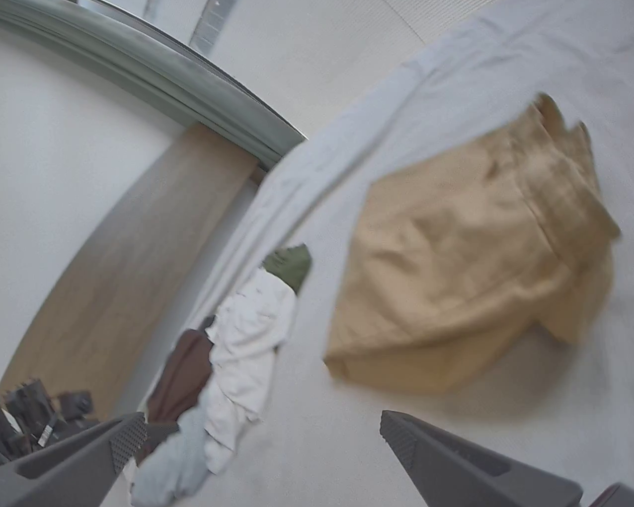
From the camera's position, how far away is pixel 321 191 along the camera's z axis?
21.36 inches

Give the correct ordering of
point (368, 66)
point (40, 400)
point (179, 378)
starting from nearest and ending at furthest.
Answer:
point (40, 400)
point (179, 378)
point (368, 66)

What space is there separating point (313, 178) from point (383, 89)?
0.367m

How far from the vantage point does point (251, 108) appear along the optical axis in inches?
42.75

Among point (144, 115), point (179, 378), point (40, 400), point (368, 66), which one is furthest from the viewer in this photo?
point (144, 115)

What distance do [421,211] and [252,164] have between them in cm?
120.7

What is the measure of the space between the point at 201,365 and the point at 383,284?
36.7cm

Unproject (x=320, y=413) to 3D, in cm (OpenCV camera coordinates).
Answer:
(0.8, 15.2, 22.0)

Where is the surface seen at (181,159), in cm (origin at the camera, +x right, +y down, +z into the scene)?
(-59.9, -45.0, 104.7)

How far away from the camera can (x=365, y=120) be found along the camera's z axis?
651 mm

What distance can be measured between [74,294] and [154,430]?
766 mm

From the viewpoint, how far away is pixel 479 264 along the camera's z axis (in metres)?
0.144

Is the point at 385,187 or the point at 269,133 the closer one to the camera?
the point at 385,187

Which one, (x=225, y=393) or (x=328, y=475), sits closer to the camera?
(x=328, y=475)

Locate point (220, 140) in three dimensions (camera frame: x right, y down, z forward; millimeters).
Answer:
(-468, -587, 1209)

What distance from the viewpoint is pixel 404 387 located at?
0.172m

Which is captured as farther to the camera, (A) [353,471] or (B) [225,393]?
(B) [225,393]

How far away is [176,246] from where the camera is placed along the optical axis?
0.912 m

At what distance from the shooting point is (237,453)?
9.95 inches

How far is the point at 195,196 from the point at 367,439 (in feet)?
3.621

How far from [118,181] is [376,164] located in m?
1.055

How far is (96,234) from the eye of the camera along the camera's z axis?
73.2 centimetres

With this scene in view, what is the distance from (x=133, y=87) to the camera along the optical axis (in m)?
1.004
